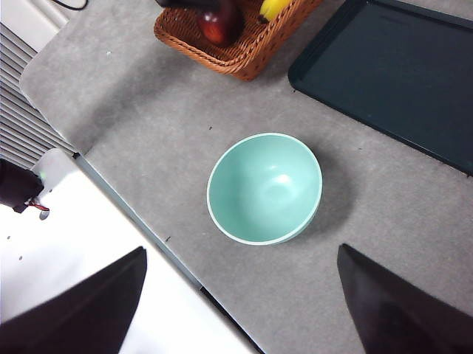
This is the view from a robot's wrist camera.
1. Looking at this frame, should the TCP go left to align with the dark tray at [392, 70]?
no
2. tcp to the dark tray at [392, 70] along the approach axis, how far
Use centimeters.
30.1 centimeters
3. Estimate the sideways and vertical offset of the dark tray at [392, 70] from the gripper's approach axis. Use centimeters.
right by 17.3 centimeters / up by 4.6 centimeters
